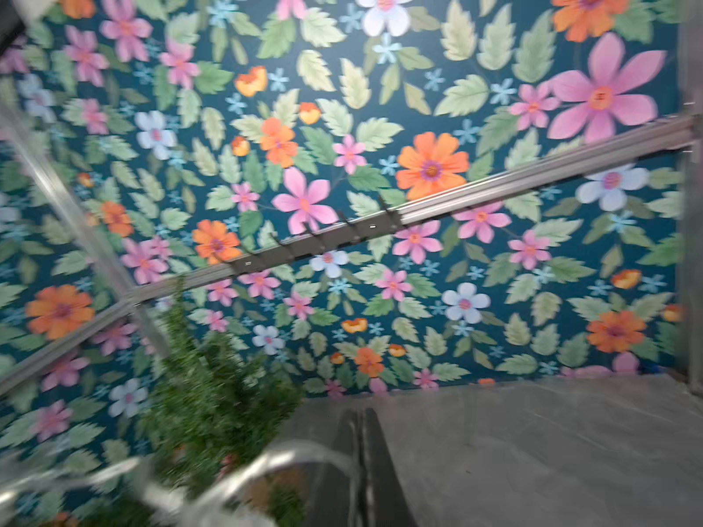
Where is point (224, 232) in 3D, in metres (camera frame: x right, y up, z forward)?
(-0.284, 0.066, 0.661)

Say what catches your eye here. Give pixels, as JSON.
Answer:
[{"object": "wire", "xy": [280, 455]}]

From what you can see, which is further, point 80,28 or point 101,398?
point 101,398

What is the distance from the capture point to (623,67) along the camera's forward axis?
1.216 ft

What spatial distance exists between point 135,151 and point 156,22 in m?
0.242

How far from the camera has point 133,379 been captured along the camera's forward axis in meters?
0.825

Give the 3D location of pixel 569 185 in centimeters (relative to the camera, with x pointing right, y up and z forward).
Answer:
(33.2, 11.1, 44.7)

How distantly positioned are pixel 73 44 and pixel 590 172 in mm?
934

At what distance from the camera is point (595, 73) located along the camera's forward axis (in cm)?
38.0

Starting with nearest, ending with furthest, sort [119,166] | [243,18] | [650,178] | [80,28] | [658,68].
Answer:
[658,68] → [650,178] → [243,18] → [80,28] → [119,166]

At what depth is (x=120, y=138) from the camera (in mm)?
623

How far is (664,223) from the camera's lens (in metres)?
0.434

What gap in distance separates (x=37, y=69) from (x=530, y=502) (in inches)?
45.93

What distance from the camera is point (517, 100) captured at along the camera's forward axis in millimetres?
413

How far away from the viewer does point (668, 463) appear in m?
0.422

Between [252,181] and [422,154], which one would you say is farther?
[252,181]

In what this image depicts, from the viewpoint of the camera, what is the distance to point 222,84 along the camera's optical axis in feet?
1.693

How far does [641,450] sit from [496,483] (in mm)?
215
